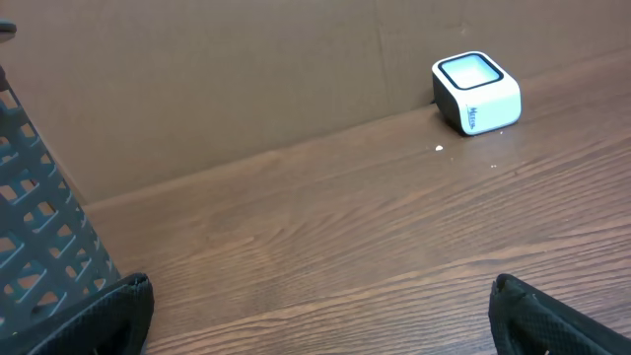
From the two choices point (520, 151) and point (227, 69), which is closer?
point (520, 151)

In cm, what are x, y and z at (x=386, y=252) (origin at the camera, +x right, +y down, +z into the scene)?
(7.2, 7.6, 32.7)

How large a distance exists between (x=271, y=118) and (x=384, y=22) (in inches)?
10.39

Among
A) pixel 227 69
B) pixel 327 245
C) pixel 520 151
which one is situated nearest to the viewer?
pixel 327 245

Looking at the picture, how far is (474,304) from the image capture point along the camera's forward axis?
25.5cm

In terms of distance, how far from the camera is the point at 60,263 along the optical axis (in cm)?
22.0

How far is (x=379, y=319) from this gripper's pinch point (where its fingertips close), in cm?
19.8

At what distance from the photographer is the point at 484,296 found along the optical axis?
0.086 m

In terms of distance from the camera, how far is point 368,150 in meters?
0.524

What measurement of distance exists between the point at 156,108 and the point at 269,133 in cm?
21.5

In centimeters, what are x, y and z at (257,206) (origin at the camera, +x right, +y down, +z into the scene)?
(-8.6, 4.1, 46.9)

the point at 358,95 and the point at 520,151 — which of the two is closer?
the point at 520,151

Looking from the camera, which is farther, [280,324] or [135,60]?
[135,60]

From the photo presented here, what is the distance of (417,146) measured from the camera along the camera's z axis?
493 mm

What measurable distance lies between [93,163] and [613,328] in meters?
0.788

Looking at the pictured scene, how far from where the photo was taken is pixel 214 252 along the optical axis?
0.404 m

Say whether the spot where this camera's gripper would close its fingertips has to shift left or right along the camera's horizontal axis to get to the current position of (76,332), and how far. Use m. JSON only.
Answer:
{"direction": "left", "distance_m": 0.050}

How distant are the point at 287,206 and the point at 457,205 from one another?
0.718ft

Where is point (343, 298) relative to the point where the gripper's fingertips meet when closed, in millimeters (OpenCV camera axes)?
(26, 76, 199)

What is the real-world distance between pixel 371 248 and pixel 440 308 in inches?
3.74

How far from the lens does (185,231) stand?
1.520 ft

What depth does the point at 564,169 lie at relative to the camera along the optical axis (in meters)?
0.360

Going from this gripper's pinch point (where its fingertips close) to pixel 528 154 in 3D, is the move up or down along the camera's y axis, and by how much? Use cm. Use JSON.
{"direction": "up", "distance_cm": 6.5}

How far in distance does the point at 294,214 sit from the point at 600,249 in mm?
313

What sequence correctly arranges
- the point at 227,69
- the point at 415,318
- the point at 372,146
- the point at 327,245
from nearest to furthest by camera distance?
1. the point at 415,318
2. the point at 327,245
3. the point at 372,146
4. the point at 227,69

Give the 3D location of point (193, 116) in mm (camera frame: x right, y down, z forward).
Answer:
(-233, -118, 607)

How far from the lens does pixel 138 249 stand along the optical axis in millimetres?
456
